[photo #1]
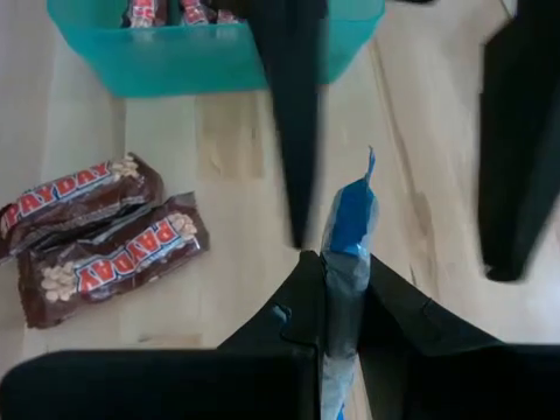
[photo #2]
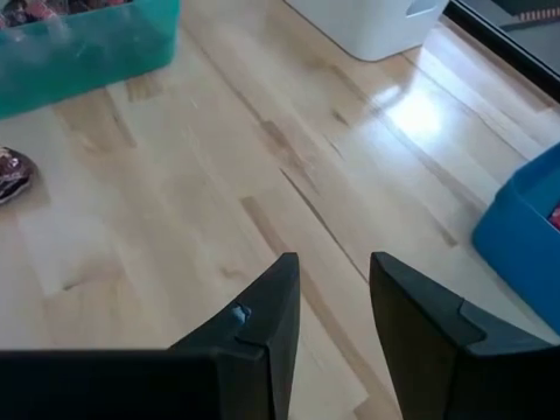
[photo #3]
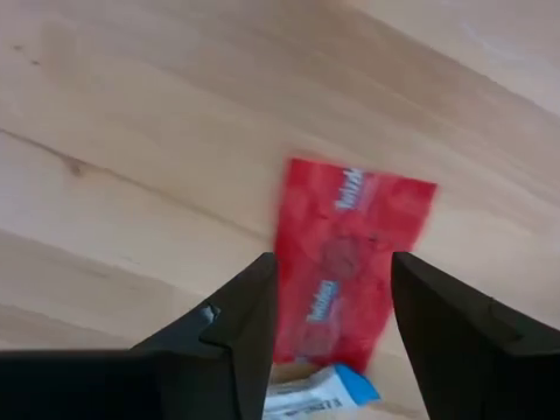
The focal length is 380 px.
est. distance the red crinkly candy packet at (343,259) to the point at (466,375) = 96 mm.
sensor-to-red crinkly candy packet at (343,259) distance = 161 mm.
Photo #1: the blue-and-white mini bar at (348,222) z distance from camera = 88 mm.
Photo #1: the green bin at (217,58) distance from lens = 230 mm.
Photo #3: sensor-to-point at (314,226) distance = 155 mm.
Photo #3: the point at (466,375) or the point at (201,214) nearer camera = The point at (466,375).
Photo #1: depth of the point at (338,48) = 243 mm.
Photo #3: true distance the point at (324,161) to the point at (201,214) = 55 mm.
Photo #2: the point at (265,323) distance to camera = 66 mm.
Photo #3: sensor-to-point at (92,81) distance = 136 mm.
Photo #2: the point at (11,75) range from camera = 272 mm.
